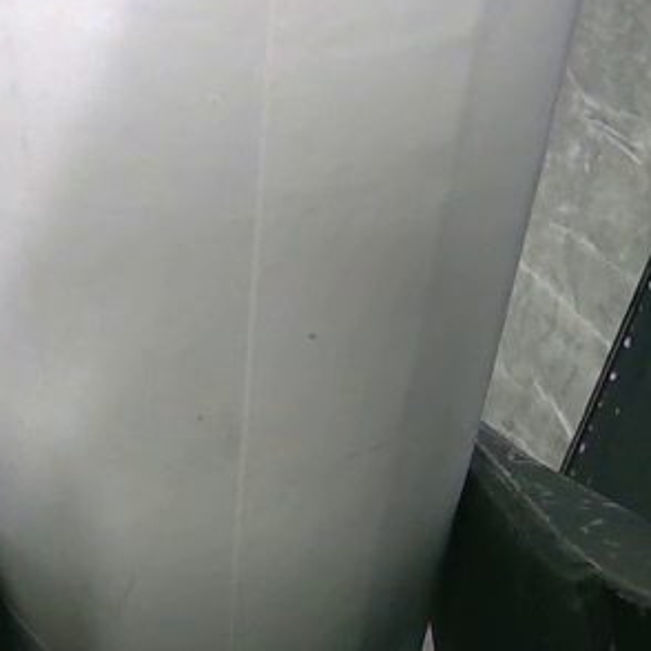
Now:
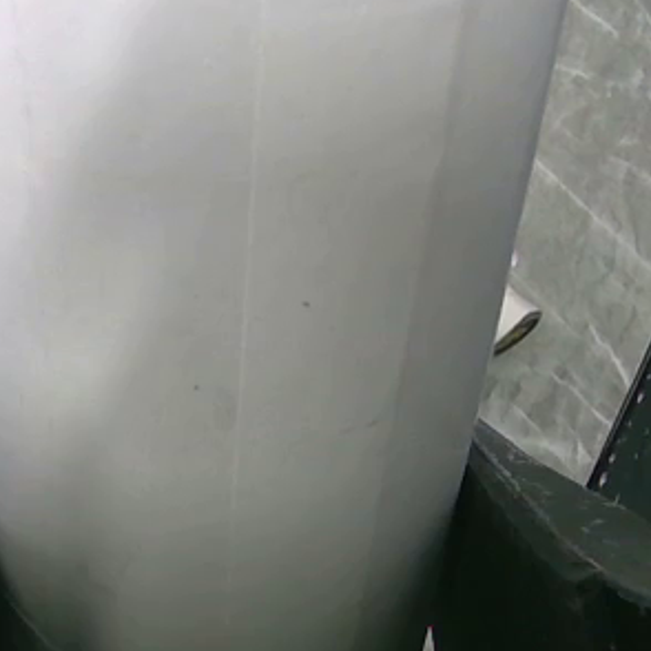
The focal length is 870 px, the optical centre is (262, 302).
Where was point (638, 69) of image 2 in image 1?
[575, 143]
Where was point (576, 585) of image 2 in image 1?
on the gripper
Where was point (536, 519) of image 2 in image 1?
on the gripper
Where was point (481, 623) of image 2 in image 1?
on the gripper
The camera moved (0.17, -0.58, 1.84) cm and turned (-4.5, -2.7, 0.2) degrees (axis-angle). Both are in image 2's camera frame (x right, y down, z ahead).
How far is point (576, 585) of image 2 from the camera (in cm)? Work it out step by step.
Match in image 1: it moves with the camera, so can't triangulate
Depth ≈ 7.2 cm
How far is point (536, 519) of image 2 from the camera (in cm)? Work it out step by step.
Match in image 1: it moves with the camera, so can't triangulate
Depth ≈ 8.9 cm
